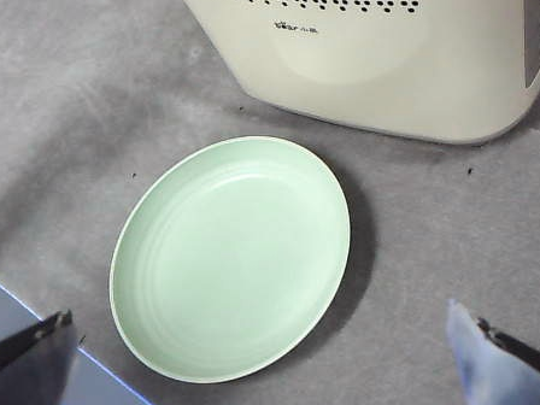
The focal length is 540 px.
Dragging the toaster to the left in the image: toward the centre or away from the centre? Answer: Toward the centre.
Poking the toaster so it moves toward the image's vertical centre line: left or right side? Answer: Right.
